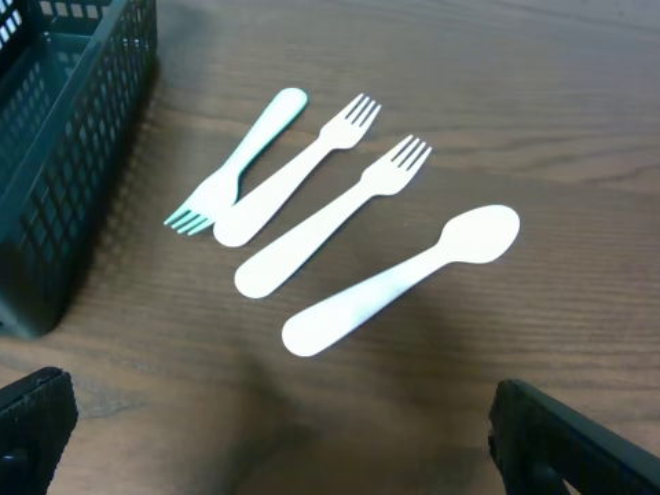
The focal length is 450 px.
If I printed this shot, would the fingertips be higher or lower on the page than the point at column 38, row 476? Higher.
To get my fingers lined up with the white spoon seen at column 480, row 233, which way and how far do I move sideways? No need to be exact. 5 inches to the right.
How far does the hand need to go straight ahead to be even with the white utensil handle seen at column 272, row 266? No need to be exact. 6 inches.
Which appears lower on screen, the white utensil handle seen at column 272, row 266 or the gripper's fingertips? The gripper's fingertips.
